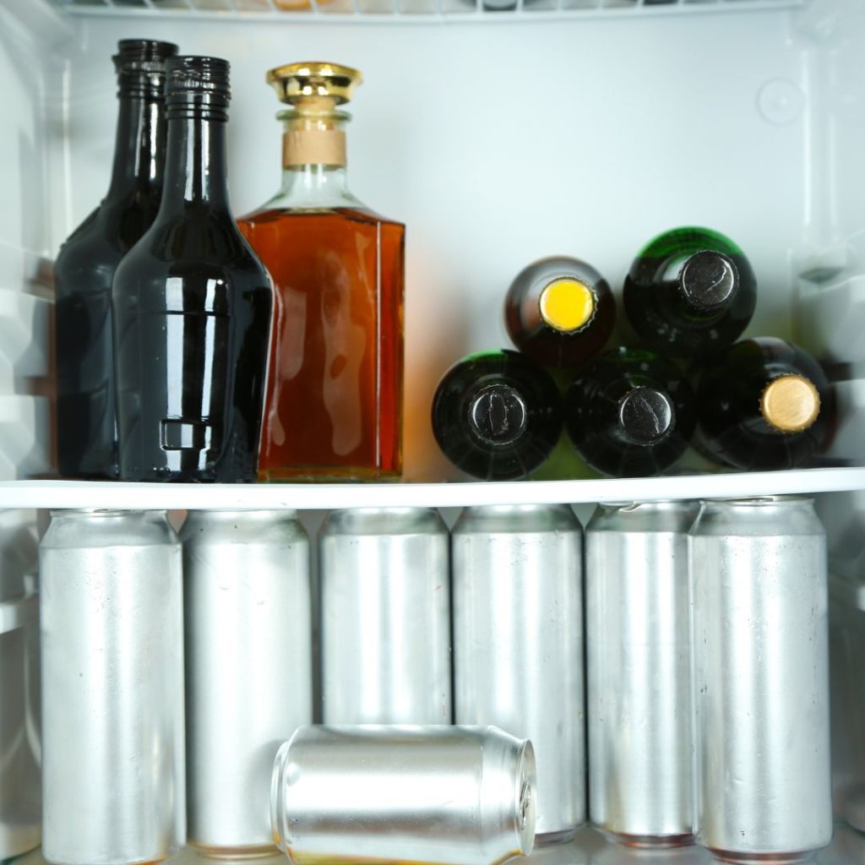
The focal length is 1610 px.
Seen from the camera, the aluminum can near (242, 666) lies at a depth of 79.4 centimeters.
distance from the black bottle near (103, 260) to the cork stopper near (314, 111) is roughly 13.7 centimeters
The brown glass bottle near (329, 301) lies at roughly 85.2 centimeters from the camera.
The camera is separated from the cork stopper near (314, 111) by 84.9 centimeters.
By my estimate, the black bottle near (103, 260) is 84.9 centimeters from the camera.
The z-distance from the camera to pixel (4, 448) is 84.2 centimeters.
